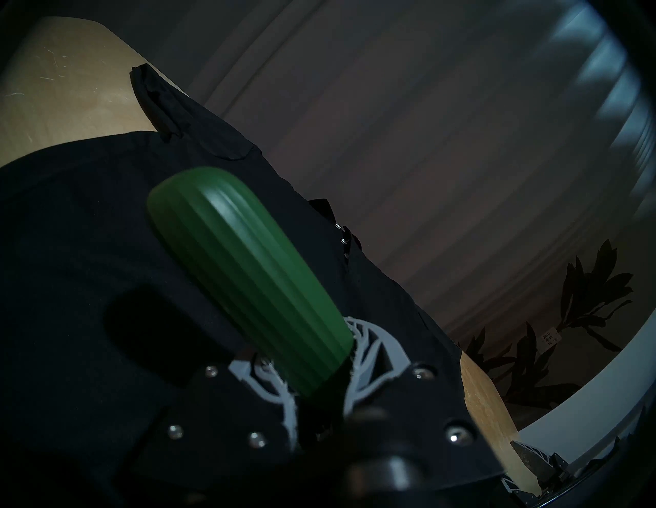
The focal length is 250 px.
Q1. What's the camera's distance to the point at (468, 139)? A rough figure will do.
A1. 91 cm.

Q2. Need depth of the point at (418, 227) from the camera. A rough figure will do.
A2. 108 cm.

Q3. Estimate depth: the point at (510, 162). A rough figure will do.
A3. 93 cm.

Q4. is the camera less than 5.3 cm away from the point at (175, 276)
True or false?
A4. False.

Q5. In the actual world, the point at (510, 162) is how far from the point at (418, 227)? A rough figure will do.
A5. 47 cm.

